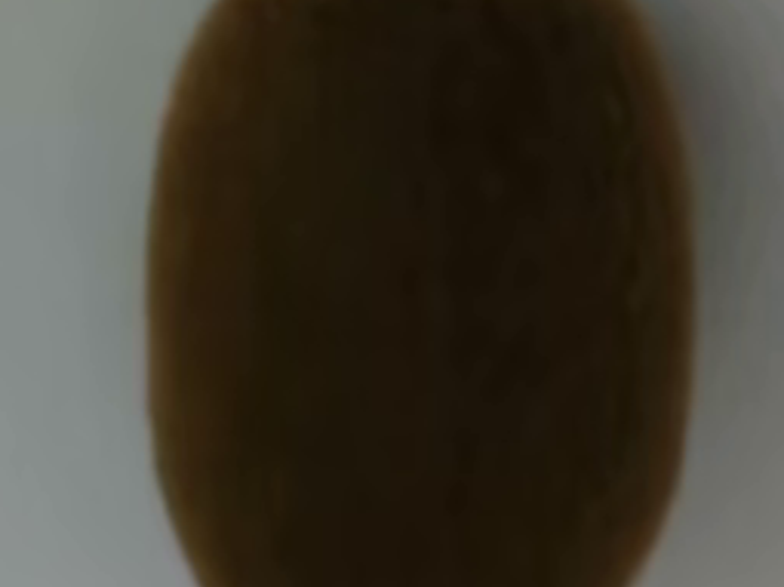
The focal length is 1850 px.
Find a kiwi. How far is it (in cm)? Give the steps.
Location: (422, 232)
Endpoints: (149, 305), (690, 305)
Span in the image = 690 - 149 = 541 px
Actual span ≈ 5.5 cm
Depth = focal length * actual span / span in the image = 1850 * 5.5 / 541 = 18.8 cm
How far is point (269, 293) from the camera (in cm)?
17.5
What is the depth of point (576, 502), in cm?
17.7
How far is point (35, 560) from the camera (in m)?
0.221
